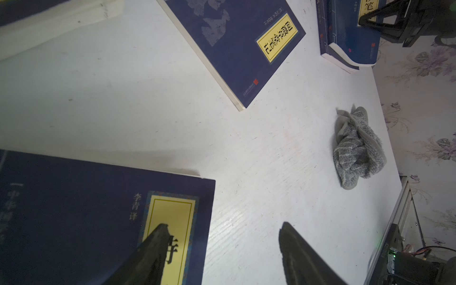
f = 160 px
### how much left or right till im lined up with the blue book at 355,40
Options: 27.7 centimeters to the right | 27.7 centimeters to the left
27.7 centimeters to the right

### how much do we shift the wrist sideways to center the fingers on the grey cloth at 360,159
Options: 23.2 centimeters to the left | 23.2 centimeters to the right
23.2 centimeters to the right

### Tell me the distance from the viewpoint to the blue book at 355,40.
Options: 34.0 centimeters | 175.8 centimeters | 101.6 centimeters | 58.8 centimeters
34.0 centimeters

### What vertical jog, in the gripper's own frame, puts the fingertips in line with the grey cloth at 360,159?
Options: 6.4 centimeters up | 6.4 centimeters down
6.4 centimeters down

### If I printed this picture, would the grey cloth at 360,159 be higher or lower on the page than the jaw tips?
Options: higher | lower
higher

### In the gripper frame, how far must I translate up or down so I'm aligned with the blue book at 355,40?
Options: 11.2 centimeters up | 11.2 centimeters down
11.2 centimeters up

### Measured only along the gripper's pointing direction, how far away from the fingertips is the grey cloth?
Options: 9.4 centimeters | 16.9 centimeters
16.9 centimeters

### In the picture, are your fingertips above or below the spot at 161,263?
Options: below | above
above

